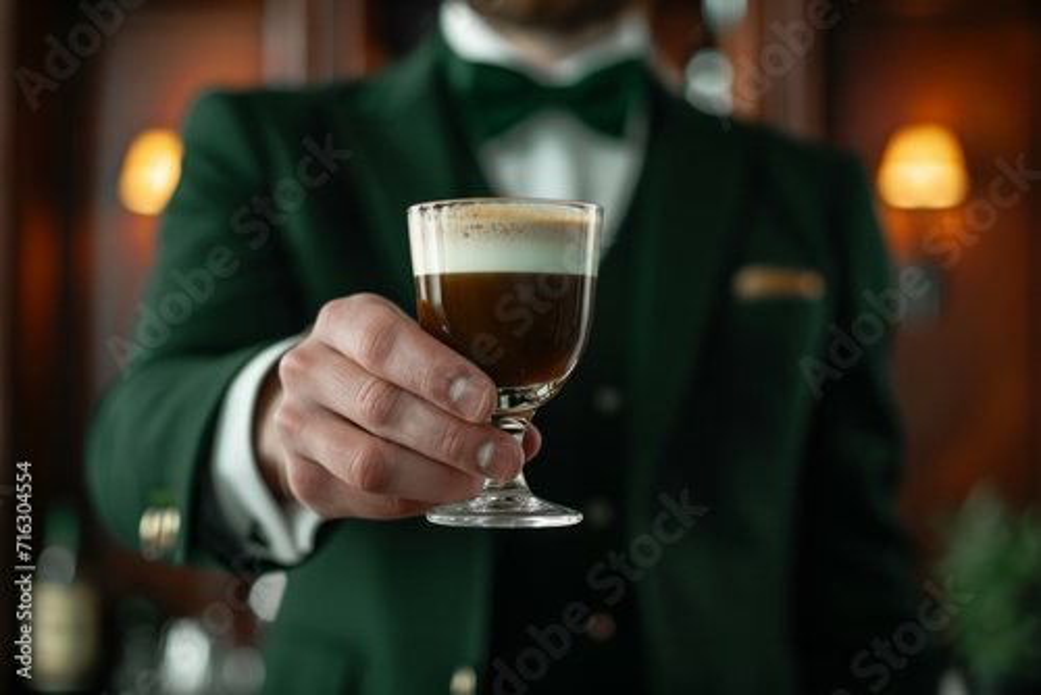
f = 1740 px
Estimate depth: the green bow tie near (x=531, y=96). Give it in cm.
~101.5 centimeters

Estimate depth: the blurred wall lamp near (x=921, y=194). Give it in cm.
~210.5 centimeters

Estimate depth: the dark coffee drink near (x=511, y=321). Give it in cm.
~69.5 centimeters

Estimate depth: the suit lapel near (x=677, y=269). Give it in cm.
~96.7 centimeters

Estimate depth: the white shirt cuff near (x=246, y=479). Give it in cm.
~76.1 centimeters

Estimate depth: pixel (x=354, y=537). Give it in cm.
~92.1 centimeters

